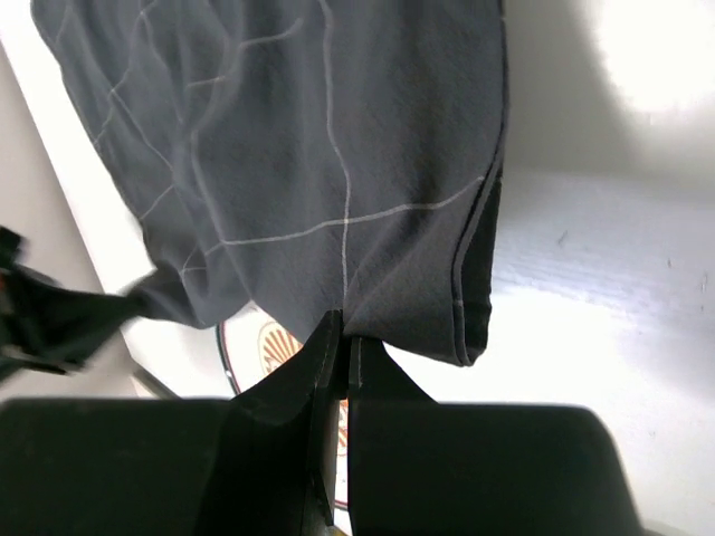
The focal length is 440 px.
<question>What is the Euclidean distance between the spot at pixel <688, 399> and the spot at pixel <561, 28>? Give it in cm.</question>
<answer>Roughly 13.9 centimeters</answer>
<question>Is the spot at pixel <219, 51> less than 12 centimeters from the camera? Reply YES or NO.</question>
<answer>NO</answer>
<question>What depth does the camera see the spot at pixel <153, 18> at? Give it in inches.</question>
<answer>Roughly 11.1 inches</answer>
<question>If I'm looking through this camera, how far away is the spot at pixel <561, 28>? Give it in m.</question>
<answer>Roughly 0.141 meters</answer>
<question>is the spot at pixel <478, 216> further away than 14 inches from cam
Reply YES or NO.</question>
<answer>NO</answer>
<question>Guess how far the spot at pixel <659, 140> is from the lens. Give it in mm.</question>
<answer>Roughly 135 millimeters</answer>
